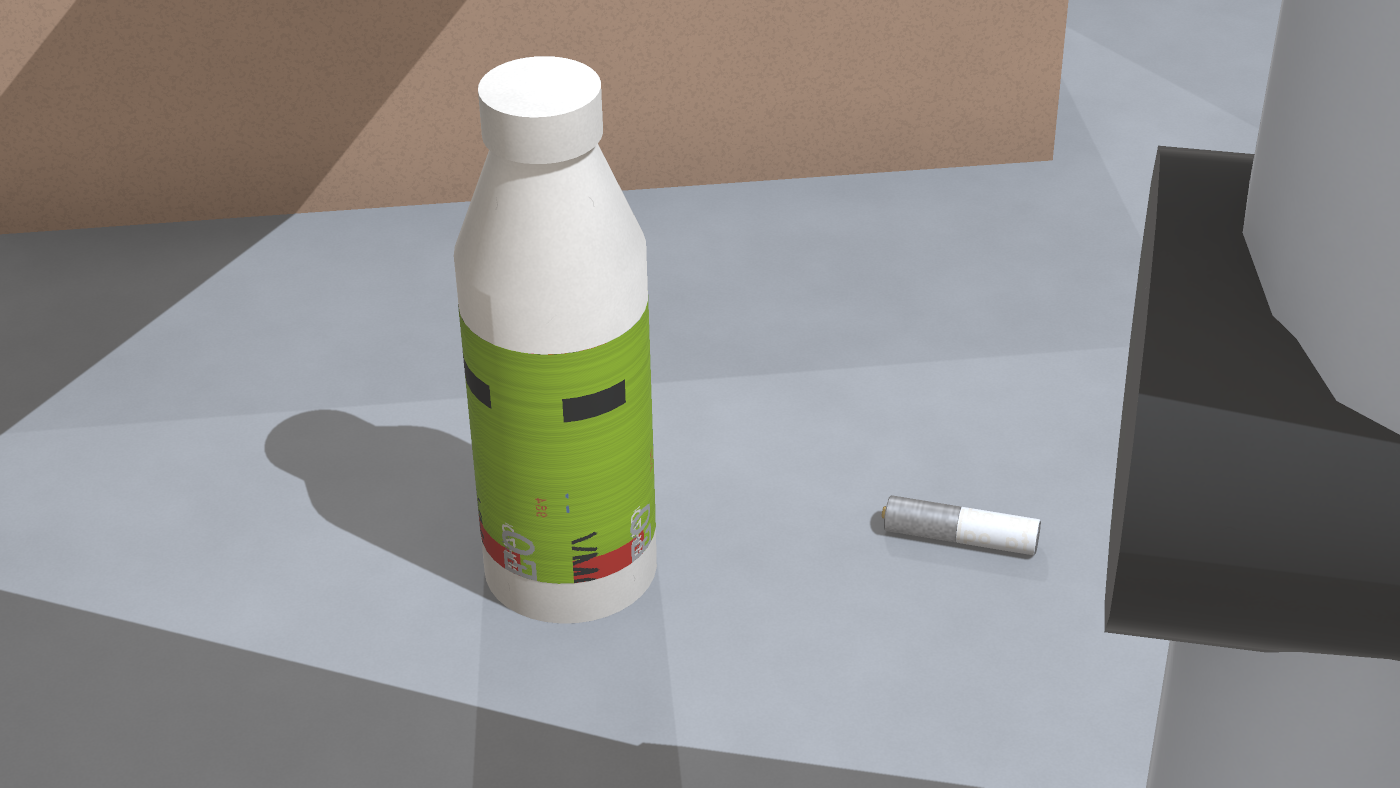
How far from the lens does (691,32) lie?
29.67 inches

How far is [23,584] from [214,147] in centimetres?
19.5

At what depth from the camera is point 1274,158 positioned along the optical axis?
1.061 feet

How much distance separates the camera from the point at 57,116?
74.6 cm

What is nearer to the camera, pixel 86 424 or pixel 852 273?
pixel 86 424

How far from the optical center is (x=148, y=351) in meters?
0.715

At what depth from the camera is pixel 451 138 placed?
768 millimetres

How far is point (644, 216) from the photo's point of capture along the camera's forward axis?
30.52 inches

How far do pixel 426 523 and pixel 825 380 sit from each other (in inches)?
5.43

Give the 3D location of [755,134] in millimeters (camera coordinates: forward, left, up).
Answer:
(781, -20, 92)

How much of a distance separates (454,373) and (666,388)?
0.069 metres

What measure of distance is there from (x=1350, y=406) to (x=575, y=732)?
29.3cm

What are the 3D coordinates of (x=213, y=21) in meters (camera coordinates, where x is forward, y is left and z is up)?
(0.731, 0.162, 0.124)

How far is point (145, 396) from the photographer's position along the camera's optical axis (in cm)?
69.6

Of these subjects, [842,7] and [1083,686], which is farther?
[842,7]

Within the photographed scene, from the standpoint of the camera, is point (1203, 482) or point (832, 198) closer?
point (1203, 482)

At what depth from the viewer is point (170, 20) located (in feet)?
2.393
